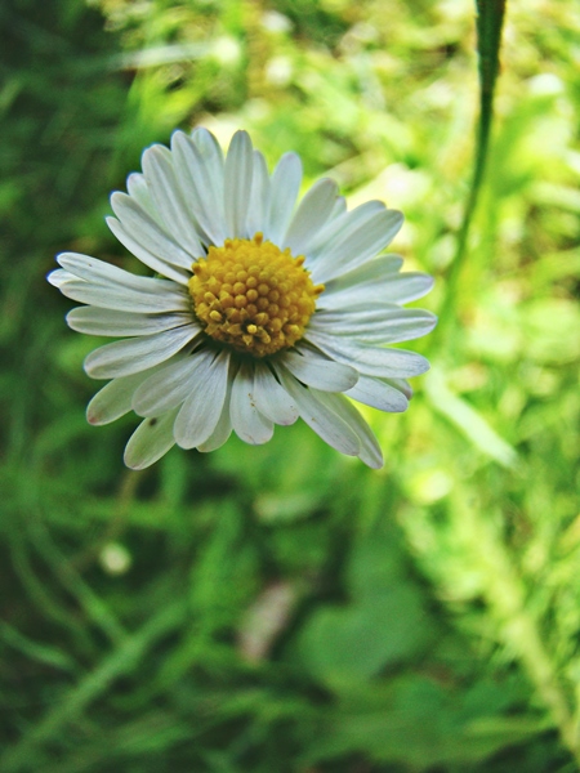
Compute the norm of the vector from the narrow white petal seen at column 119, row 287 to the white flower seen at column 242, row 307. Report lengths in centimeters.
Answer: 0.7 cm
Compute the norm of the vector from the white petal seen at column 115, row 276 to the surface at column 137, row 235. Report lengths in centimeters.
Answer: 0.4 cm
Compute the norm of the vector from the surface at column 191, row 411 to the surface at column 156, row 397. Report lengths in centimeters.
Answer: 0.2 cm
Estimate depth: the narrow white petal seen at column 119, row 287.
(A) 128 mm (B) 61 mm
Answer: (B) 61 mm
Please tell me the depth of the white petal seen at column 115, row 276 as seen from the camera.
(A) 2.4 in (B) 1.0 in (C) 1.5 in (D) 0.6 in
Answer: (A) 2.4 in
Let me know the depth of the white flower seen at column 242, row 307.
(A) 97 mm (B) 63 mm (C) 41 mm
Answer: (B) 63 mm
